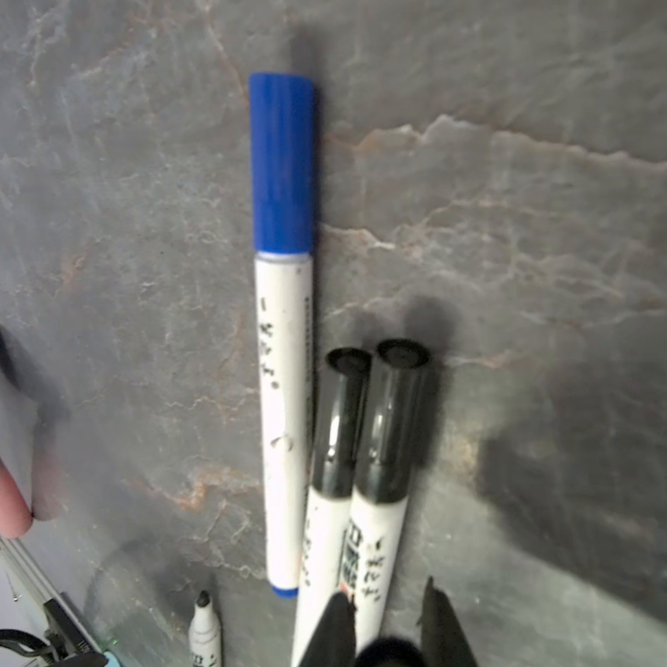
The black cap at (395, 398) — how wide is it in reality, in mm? Close to 12 millimeters.
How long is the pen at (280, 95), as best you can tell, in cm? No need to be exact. Approximately 13 centimeters.
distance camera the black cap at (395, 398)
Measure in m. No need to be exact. That's 0.09 meters.
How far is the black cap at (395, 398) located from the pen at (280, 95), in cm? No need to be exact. I get 6 centimeters.
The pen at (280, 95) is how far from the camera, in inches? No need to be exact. It's 4 inches away.
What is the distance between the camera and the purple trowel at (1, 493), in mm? The camera is 386 millimeters from the purple trowel at (1, 493).
